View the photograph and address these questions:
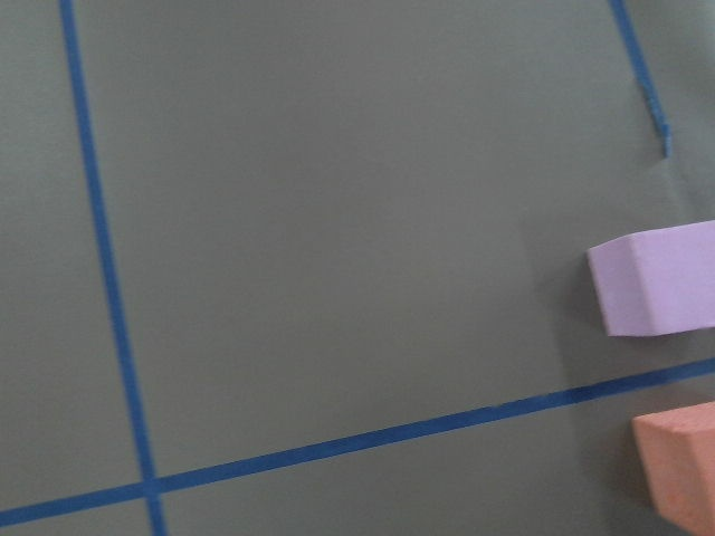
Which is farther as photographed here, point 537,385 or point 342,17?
point 342,17

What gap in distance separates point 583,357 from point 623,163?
13.8 cm

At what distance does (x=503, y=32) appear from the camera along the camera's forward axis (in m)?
0.38

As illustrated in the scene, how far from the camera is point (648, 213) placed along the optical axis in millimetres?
357

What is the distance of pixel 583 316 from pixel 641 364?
48mm

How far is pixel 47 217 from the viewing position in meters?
0.36

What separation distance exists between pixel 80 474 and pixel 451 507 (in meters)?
0.24

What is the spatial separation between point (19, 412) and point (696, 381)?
0.45 meters

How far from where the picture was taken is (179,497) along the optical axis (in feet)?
1.10

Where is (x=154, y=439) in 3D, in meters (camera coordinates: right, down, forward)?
(-0.133, 0.110, 0.340)

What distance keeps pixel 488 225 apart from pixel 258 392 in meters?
0.19

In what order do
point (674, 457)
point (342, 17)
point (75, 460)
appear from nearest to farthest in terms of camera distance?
point (674, 457) → point (75, 460) → point (342, 17)

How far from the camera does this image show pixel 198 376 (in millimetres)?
345

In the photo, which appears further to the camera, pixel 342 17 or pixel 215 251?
pixel 342 17

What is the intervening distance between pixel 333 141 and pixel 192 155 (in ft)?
0.33

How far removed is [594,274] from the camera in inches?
13.86

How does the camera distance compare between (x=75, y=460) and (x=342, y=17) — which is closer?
(x=75, y=460)

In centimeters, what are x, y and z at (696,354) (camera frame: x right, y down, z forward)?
(22.5, 5.5, 34.4)

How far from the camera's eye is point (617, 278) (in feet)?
1.10

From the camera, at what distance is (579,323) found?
1.142ft

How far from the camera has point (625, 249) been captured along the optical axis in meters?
0.33

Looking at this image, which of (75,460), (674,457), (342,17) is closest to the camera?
(674,457)

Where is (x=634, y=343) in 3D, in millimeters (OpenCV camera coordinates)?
(184, 48, 345)
